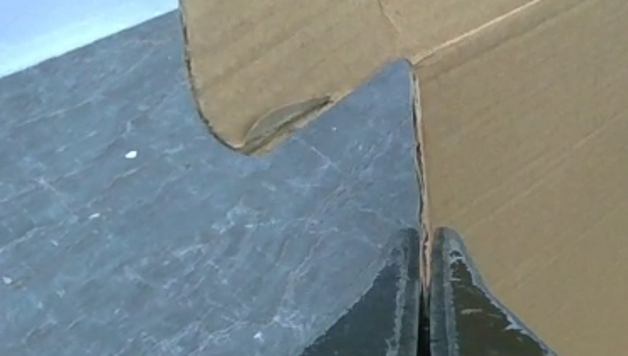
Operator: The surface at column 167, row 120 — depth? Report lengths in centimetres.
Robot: 53.7 cm.
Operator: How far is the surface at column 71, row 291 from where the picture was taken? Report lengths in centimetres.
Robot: 43.6 cm.
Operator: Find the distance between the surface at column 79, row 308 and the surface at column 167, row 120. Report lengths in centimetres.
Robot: 15.9 cm.
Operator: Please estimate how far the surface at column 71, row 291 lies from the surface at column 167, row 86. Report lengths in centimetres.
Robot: 18.5 cm.
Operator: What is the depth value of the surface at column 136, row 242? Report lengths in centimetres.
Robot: 45.6 cm.
